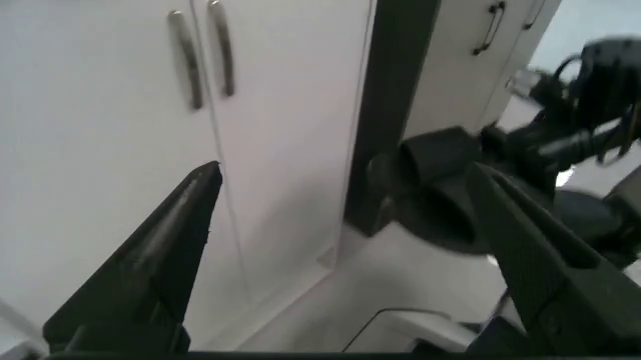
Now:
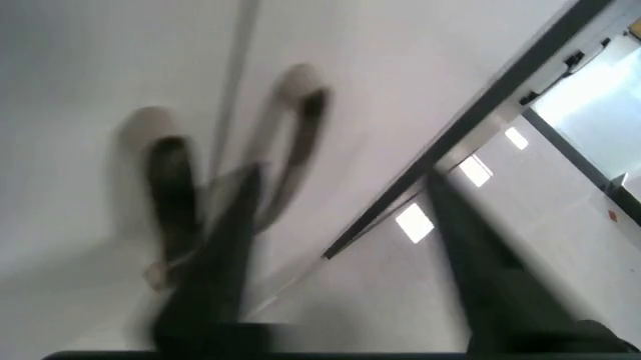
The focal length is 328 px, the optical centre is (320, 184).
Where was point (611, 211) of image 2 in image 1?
out of view
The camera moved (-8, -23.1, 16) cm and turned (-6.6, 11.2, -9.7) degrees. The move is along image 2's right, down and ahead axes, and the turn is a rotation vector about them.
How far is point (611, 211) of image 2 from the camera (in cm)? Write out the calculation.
Same point in image 1: out of view, so can't triangulate
Depth by eye ≈ 170.9 cm
